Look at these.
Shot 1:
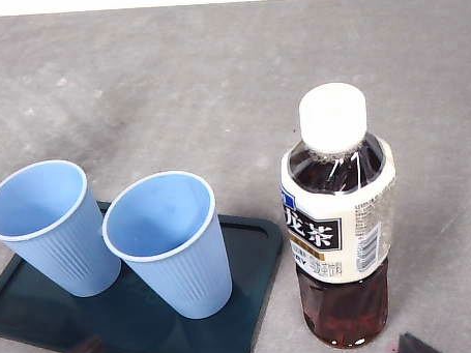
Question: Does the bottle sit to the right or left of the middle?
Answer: right

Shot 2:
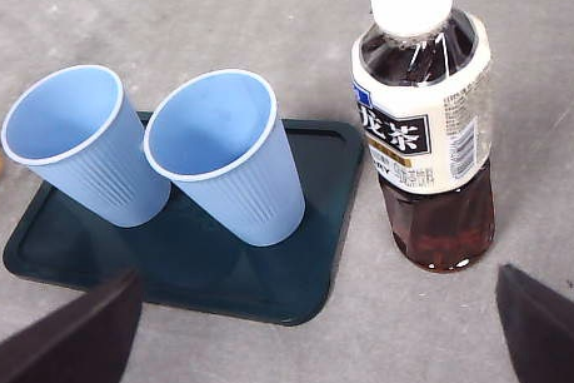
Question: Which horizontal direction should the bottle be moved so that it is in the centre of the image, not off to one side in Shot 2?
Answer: left

